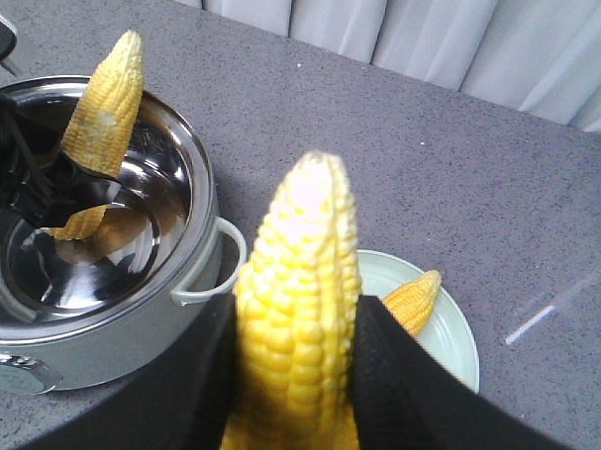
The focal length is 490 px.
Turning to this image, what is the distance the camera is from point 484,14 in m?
0.556

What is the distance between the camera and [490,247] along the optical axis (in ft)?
1.709

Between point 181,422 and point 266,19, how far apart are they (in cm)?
66.8

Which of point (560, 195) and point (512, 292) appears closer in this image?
point (512, 292)

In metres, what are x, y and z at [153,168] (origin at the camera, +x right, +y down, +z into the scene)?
(-0.139, -0.053, 0.462)

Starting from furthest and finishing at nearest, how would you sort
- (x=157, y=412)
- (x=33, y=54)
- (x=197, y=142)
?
(x=33, y=54) → (x=197, y=142) → (x=157, y=412)

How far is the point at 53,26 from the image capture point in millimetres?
646

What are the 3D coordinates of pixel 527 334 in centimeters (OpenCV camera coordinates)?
(21.5, 10.4, 47.4)

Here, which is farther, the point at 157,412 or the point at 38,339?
the point at 38,339

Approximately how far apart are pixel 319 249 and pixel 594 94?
0.611m

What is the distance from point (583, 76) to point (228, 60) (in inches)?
16.96

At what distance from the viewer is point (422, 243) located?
515 millimetres

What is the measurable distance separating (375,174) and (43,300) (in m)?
0.355

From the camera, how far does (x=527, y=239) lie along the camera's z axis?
53.0cm

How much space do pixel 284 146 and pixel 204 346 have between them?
492 mm

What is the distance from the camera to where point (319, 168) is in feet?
0.363

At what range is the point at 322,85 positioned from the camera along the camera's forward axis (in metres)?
0.629

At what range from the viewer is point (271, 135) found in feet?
1.890

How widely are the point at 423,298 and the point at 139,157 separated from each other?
0.290 metres

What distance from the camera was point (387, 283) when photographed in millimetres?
473

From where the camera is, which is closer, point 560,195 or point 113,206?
point 113,206

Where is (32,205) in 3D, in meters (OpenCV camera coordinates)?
(-0.176, -0.013, 0.323)

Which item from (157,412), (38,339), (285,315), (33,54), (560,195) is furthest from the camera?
(33,54)
